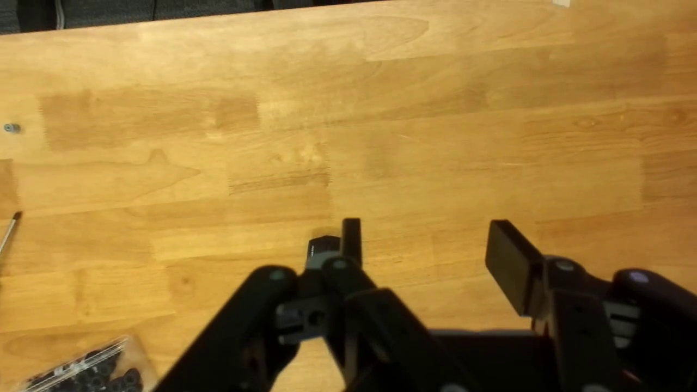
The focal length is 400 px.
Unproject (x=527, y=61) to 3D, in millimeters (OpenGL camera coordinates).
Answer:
(232, 178, -520)

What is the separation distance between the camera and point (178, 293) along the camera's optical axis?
0.55 metres

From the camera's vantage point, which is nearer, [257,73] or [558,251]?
[257,73]

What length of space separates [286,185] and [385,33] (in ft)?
0.77

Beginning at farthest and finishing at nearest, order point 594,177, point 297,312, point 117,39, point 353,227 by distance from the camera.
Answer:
point 594,177 → point 117,39 → point 353,227 → point 297,312

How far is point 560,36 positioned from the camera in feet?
1.69

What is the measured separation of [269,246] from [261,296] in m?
0.44

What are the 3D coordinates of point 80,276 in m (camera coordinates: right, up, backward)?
(-0.364, -0.106, -0.543)

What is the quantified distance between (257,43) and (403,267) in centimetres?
35.0

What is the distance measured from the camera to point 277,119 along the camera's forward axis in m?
0.52

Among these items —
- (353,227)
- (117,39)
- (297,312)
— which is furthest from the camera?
(117,39)

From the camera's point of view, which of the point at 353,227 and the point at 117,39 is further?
the point at 117,39

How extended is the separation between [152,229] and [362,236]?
28.2 centimetres

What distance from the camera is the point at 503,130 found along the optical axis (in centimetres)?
53.1

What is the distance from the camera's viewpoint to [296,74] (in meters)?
0.52

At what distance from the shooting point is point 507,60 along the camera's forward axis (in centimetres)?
51.9

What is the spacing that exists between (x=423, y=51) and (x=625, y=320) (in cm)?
46.0

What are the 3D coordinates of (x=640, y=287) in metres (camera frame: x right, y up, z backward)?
(0.081, -0.025, -0.111)

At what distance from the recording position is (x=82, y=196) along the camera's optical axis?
53.1cm

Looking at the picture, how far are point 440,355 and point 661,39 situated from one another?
2.082 ft

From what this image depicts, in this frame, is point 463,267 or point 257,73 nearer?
point 257,73

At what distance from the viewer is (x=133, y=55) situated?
508 millimetres

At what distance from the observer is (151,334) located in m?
0.55
